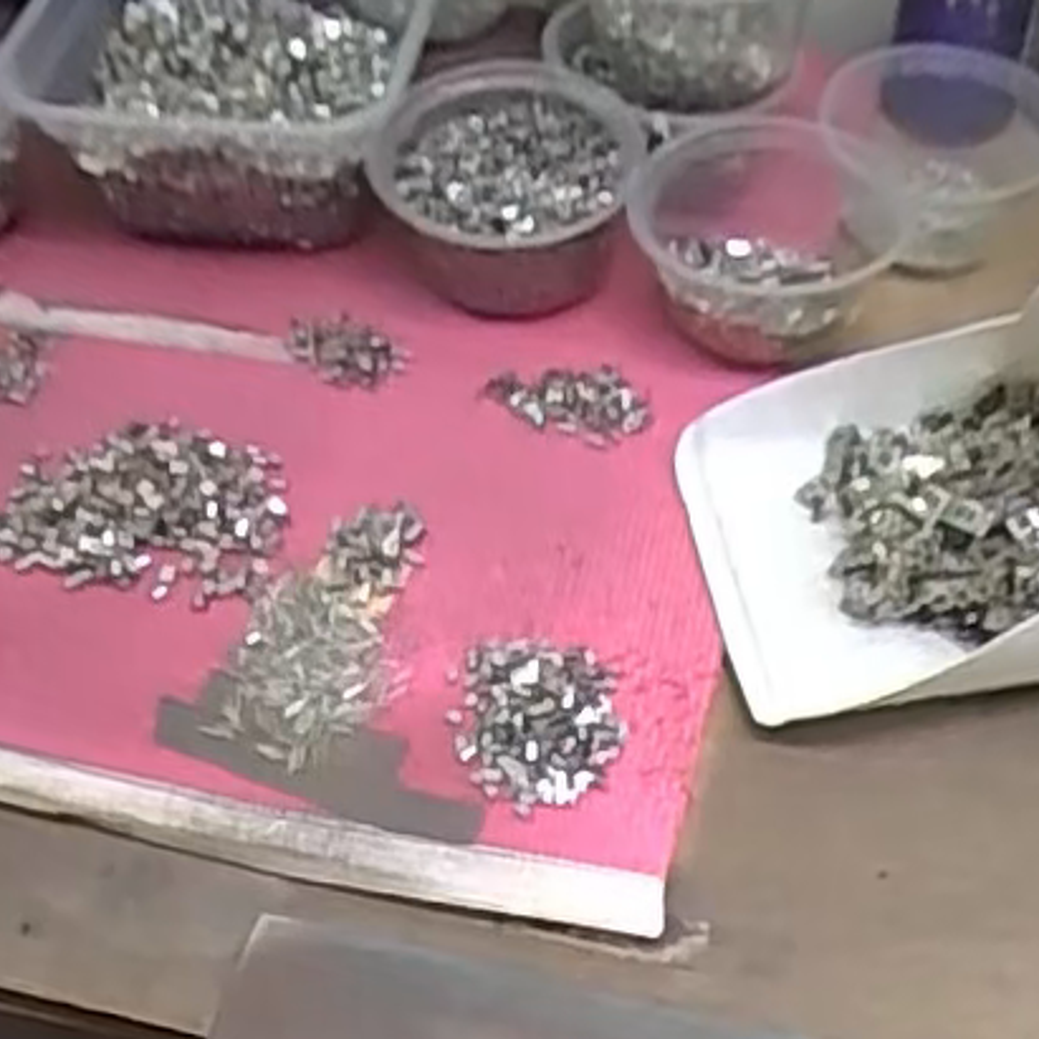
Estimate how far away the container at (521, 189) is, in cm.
65.8
